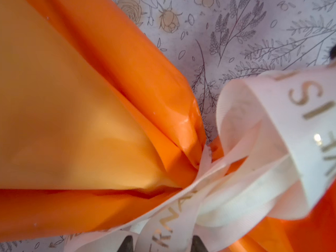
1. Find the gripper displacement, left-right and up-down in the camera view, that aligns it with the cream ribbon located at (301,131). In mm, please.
Right by 44mm and up by 66mm.
